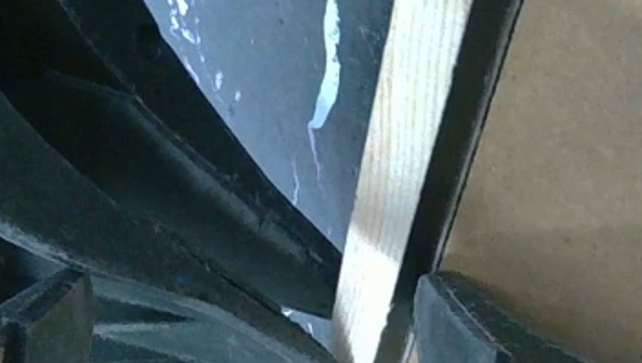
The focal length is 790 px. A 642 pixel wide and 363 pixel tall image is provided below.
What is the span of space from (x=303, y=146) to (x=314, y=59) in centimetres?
2.7

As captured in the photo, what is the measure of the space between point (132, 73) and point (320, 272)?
59 mm

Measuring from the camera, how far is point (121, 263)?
5.57 inches

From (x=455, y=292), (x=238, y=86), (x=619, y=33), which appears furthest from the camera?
(x=238, y=86)

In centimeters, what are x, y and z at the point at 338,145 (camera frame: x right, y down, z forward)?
(0.4, -0.9, 19.0)

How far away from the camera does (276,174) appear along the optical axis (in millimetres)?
223

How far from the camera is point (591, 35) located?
0.11 m

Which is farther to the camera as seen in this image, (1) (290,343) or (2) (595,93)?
(1) (290,343)

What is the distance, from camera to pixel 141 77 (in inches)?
6.03

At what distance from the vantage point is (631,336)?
11.5 centimetres

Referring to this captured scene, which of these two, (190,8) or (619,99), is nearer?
(619,99)

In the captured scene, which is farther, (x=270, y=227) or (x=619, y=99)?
(x=270, y=227)

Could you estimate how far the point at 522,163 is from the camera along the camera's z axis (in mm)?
124

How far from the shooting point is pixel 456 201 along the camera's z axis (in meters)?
0.14

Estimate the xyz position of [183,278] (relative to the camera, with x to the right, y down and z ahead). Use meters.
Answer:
(-0.026, 0.018, 0.149)

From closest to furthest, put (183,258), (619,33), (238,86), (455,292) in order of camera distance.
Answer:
(619,33) → (455,292) → (183,258) → (238,86)

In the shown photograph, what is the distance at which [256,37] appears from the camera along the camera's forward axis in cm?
20.9

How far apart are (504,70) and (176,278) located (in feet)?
0.23

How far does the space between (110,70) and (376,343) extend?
0.08 meters

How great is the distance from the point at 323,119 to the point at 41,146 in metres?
0.08

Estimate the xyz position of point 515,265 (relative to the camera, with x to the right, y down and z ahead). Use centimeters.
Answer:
(3.2, 1.4, 13.2)

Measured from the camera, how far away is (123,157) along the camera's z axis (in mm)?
161

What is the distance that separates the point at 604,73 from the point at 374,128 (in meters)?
0.04
